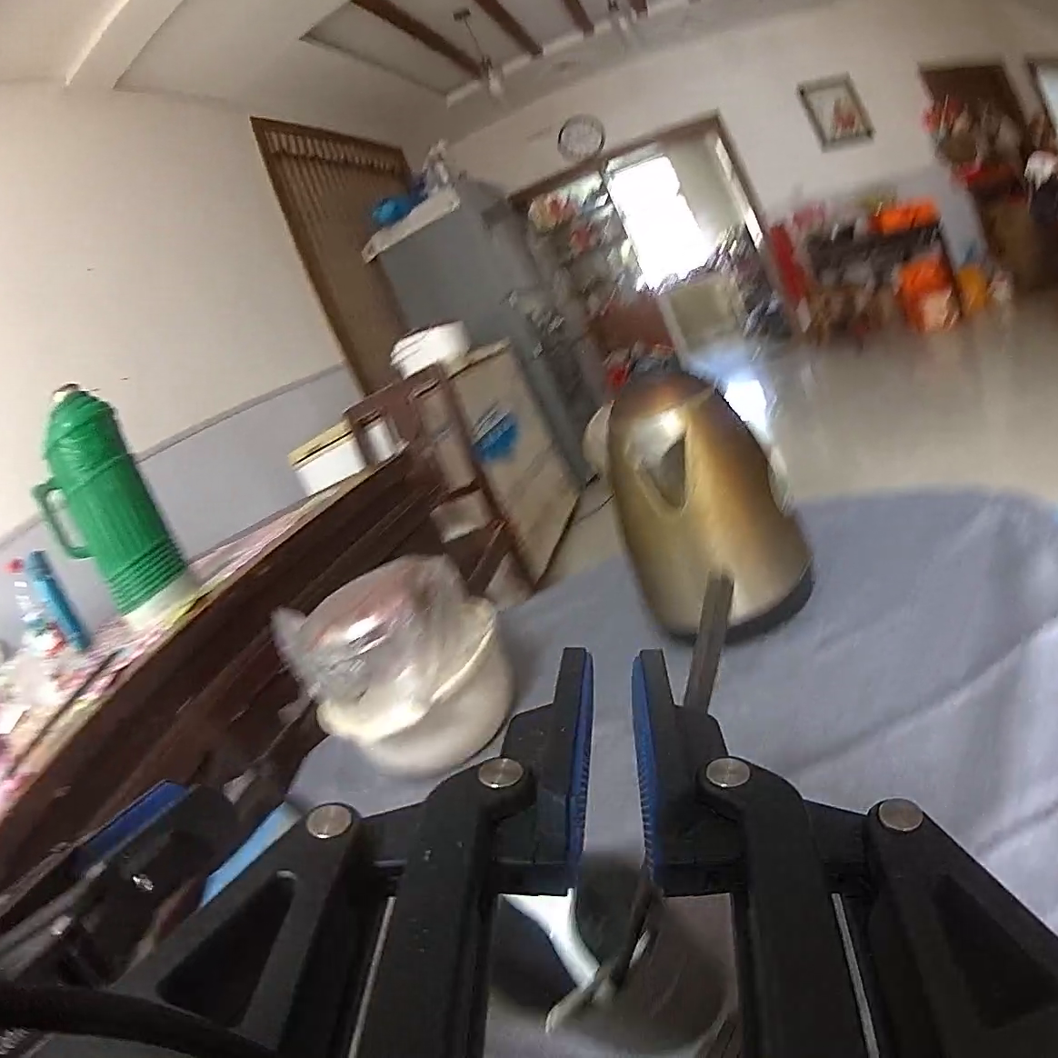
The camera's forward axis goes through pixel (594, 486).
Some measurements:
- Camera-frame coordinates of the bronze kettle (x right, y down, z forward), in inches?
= 2.7, -0.2, 16.3
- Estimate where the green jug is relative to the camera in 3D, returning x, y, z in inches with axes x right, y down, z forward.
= -23.1, 0.5, 20.1
